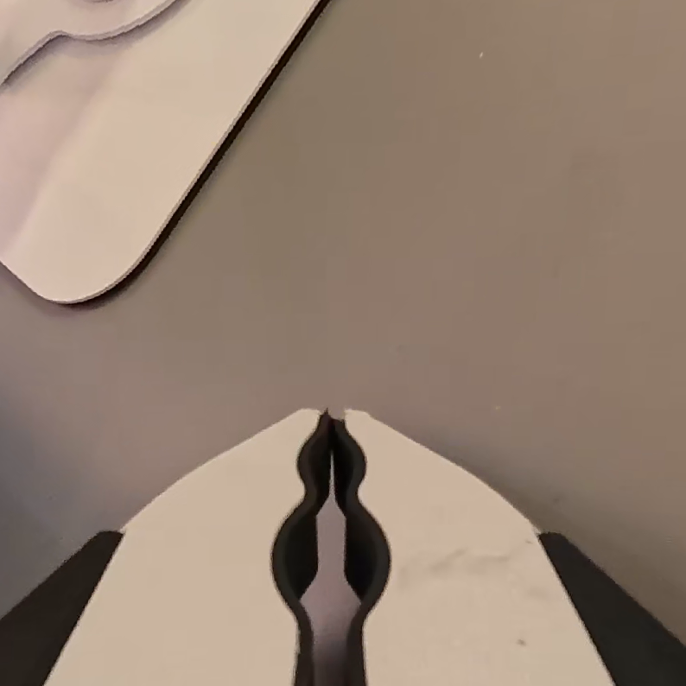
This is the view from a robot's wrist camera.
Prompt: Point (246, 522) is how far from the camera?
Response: about 93 mm

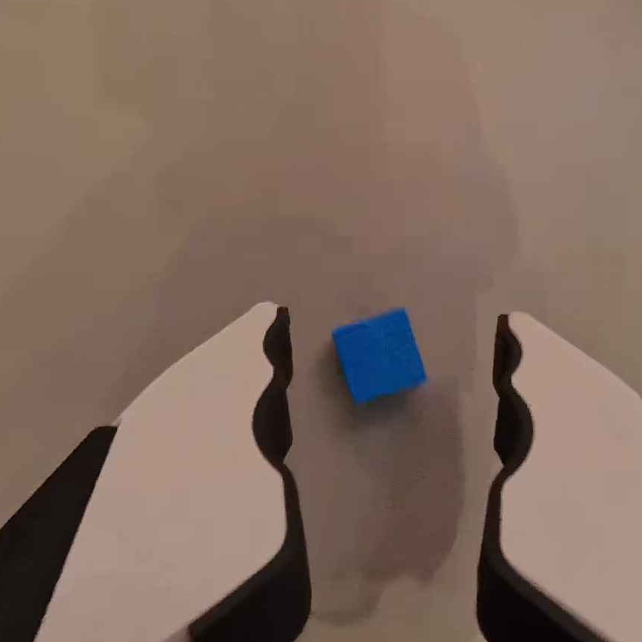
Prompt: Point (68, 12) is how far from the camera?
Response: about 191 mm

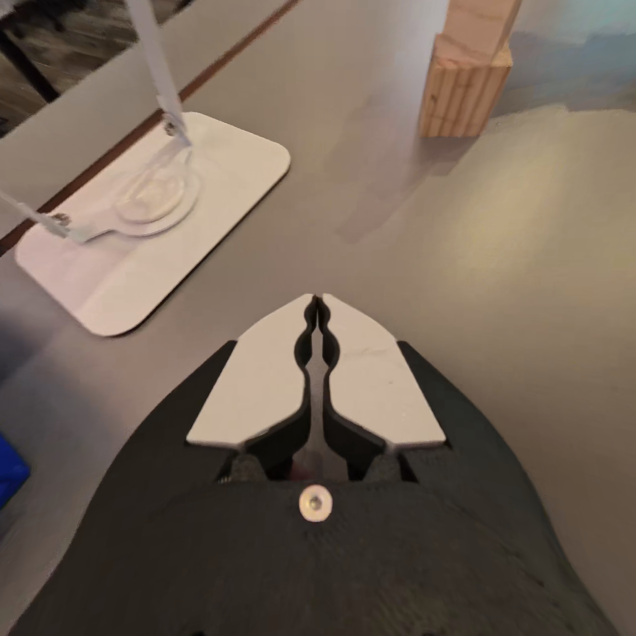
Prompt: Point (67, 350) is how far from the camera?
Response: about 196 mm

